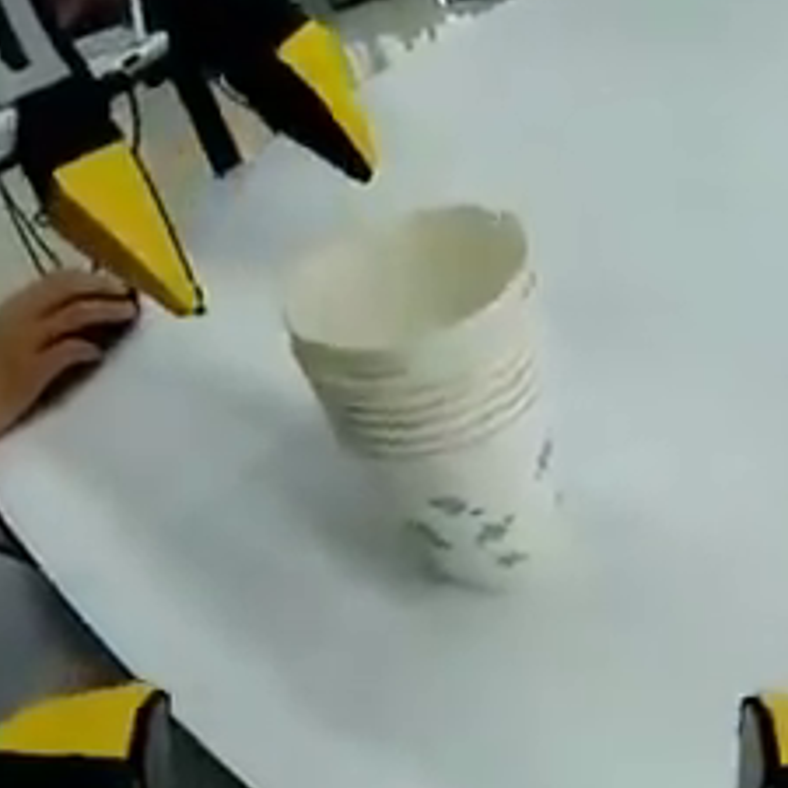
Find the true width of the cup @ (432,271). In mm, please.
63 mm
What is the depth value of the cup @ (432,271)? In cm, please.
24.7 cm
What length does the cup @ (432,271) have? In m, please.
0.122 m
